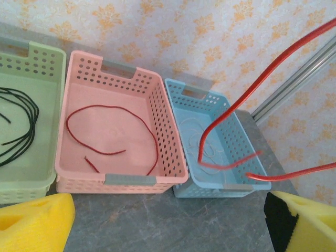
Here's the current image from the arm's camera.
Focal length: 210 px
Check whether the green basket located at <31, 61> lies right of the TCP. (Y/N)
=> N
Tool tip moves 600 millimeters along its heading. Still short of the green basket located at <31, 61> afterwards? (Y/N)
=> N
